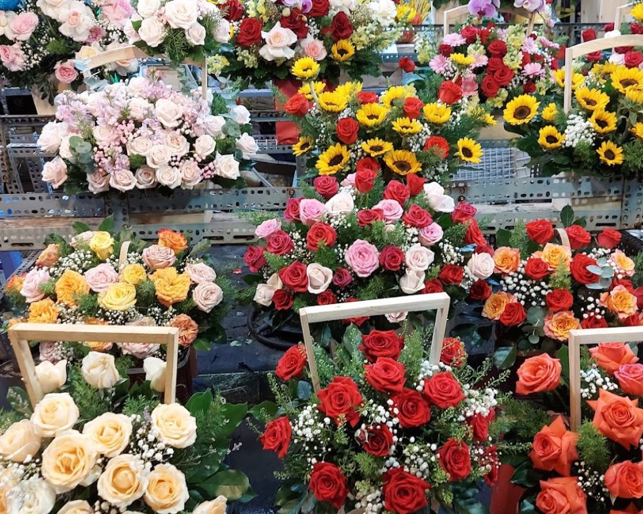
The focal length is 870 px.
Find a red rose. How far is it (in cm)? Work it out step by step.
Pixel: (341, 399)
Opposite edges: (332, 379), (353, 426)
Size in the image = √((353 − 332)² + (426 − 379)²) = 51 px
Actual size ≈ 7.1 cm
Distance from the camera = focal length × actual size ÷ size in the image = 870 × 7.1 ÷ 51 = 121.1 cm
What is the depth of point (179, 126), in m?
1.888
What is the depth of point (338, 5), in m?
2.386
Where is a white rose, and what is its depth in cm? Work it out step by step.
Pixel: (54, 414)
Opposite edges: (35, 430), (73, 400)
Size in the image = √((73 − 35)² + (430 − 400)²) = 48 px
Actual size ≈ 6.4 cm
Distance from the camera = focal length × actual size ÷ size in the image = 870 × 6.4 ÷ 48 = 116.0 cm
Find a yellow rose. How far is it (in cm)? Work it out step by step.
Pixel: (69, 462)
Opposite edges: (54, 489), (83, 435)
Size in the image = √((83 − 54)² + (489 − 435)²) = 61 px
Actual size ≈ 7.8 cm
Distance from the camera = focal length × actual size ÷ size in the image = 870 × 7.8 ÷ 61 = 111.2 cm
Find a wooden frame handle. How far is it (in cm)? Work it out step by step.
Pixel: (90, 335)
Opposite edges: (11, 345), (178, 347)
Size in the image = √((178 − 11)² + (347 − 345)²) = 167 px
Actual size ≈ 22.3 cm
Distance from the camera = focal length × actual size ÷ size in the image = 870 × 22.3 ÷ 167 = 116.2 cm
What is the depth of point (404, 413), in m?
1.177
